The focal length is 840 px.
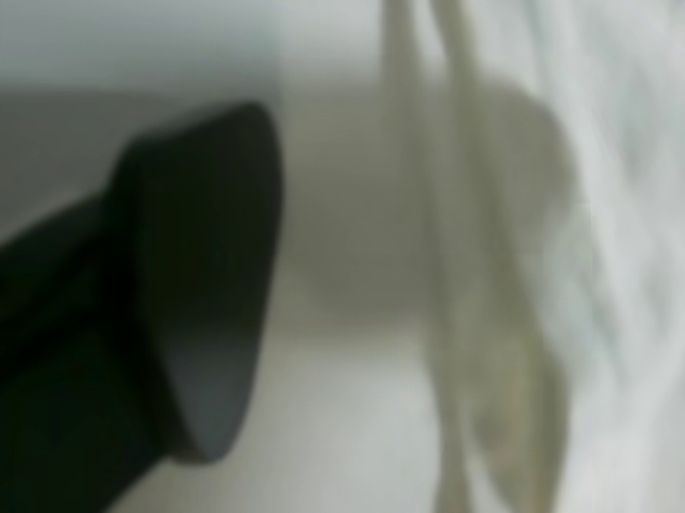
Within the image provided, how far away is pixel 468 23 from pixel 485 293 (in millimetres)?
40

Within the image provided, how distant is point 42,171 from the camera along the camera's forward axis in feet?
0.384

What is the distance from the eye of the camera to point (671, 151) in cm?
12.6

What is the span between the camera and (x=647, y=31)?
0.410 feet

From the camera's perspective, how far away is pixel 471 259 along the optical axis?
121 mm

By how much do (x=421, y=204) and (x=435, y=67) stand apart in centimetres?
2.0

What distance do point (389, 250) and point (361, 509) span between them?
37 mm

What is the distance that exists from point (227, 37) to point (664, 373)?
0.268ft

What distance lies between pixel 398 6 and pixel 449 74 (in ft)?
0.039

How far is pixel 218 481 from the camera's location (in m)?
0.121

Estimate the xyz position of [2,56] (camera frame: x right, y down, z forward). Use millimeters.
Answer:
(-42, -26, 116)

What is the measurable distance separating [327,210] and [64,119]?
35mm

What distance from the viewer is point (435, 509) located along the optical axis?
0.123 meters

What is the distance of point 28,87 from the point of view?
0.116m

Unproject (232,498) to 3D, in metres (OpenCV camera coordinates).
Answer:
(-0.014, 0.033, 0.121)

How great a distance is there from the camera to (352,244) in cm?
12.1

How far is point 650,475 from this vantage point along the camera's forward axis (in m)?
0.126

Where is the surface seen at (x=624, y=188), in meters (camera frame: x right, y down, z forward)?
(0.044, -0.010, 0.124)
